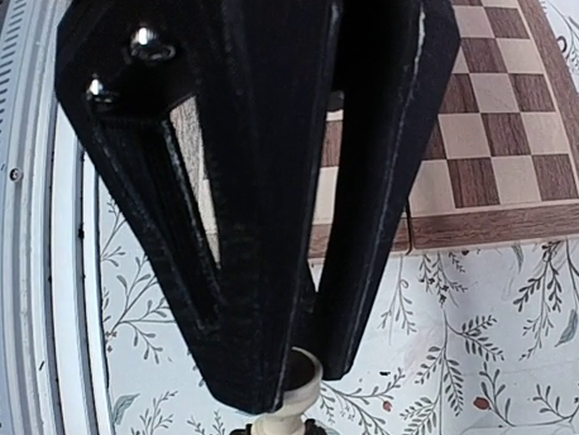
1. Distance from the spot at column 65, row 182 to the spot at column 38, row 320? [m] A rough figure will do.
0.10 m.
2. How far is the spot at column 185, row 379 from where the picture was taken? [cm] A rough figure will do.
25 cm.
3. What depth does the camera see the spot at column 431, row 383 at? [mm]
238 mm.
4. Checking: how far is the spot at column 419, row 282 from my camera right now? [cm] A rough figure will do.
25 cm.
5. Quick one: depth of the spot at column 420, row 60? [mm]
69 mm.
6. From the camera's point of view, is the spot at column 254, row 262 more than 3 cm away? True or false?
True.
